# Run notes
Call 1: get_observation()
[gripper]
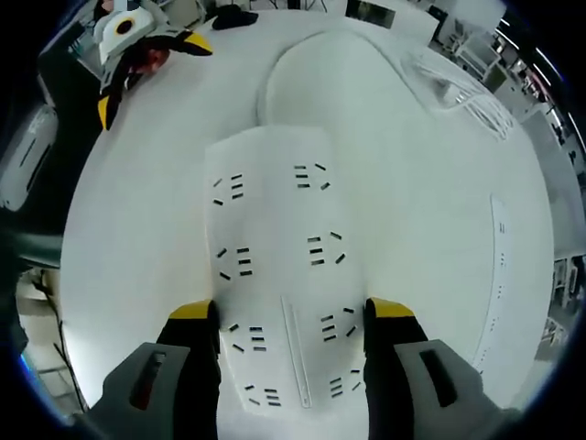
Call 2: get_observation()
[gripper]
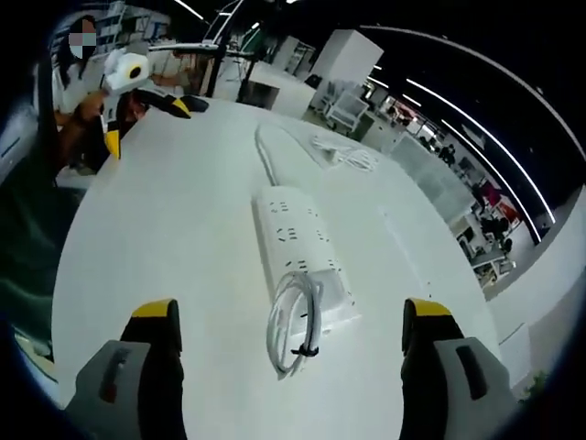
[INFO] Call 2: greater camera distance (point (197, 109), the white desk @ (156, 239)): Point (197, 109)
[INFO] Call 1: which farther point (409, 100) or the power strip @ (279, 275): Point (409, 100)
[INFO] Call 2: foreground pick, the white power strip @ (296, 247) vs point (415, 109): The white power strip @ (296, 247)
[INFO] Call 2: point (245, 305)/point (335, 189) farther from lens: Point (335, 189)
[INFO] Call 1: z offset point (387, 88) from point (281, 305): 7.9cm
